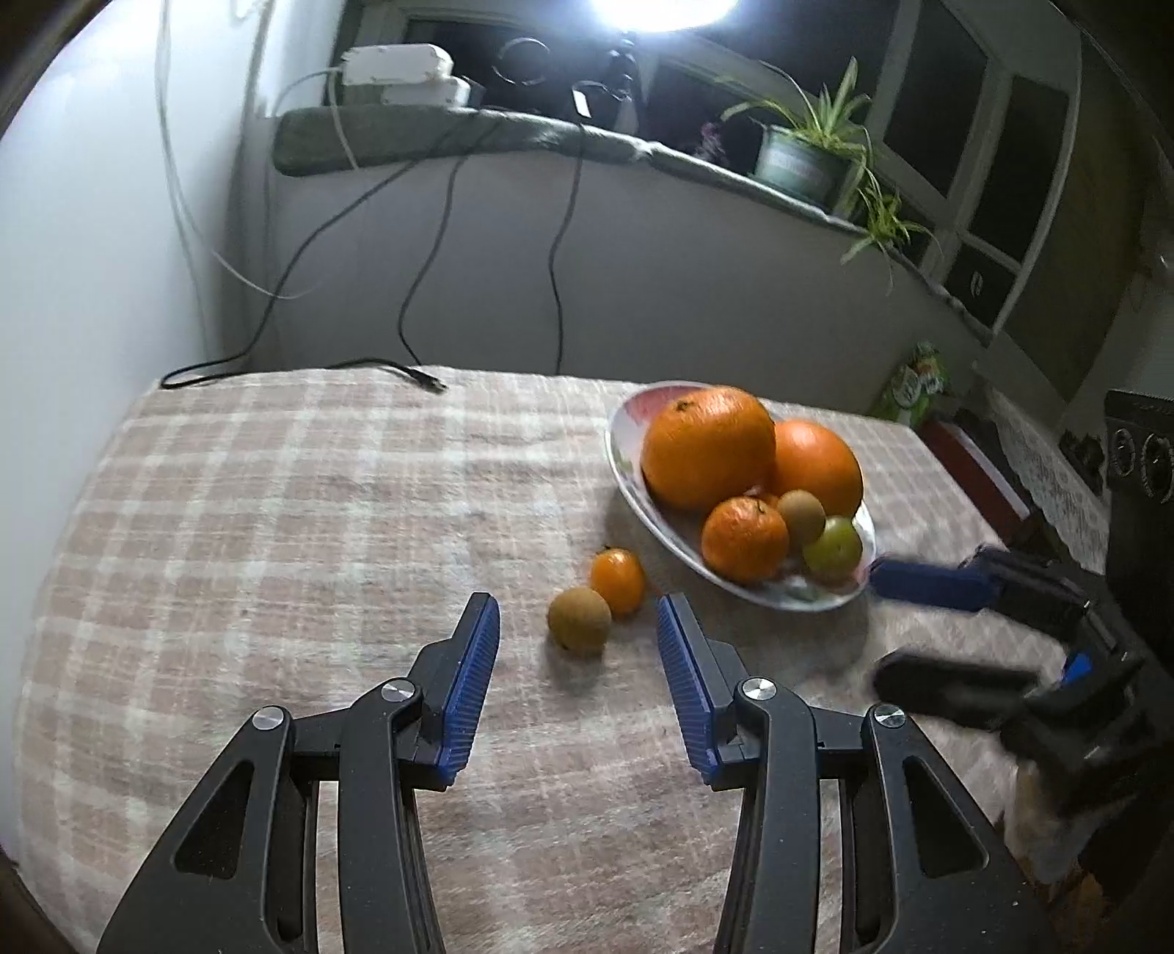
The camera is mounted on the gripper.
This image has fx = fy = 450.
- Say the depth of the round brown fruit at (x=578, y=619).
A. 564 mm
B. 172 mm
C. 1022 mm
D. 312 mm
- B.
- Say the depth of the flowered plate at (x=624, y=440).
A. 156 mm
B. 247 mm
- B.
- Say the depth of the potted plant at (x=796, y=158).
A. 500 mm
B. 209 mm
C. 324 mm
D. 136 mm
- A.
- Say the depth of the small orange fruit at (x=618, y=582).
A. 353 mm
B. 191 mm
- B.
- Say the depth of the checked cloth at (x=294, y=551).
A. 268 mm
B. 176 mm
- B.
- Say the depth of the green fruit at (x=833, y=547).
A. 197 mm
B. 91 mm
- A.
